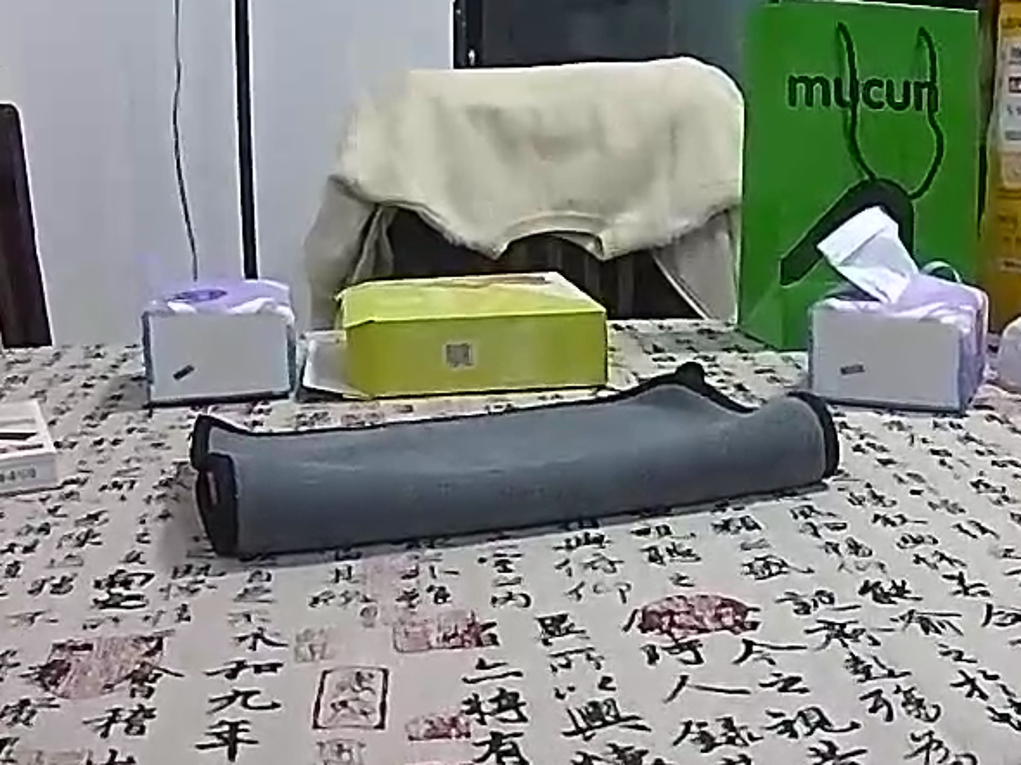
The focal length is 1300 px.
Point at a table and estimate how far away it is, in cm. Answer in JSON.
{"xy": [777, 734], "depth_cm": 38.2}
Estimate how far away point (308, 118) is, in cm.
212.2
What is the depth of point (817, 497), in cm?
60.7
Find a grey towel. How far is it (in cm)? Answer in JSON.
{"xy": [509, 476], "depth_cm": 56.1}
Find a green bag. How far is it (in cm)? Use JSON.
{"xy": [857, 161], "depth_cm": 94.9}
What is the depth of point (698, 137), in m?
1.770
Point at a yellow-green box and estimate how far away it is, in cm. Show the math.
Position in the image: (468, 331)
Edges: (336, 342), (606, 329)
Size in the image = √((606 − 336)² + (342 − 329)²) = 270 px
Physical size ≈ 17.5 cm
Distance = focal length × physical size / size in the image = 1300 × 17.5 / 270 = 84.3 cm
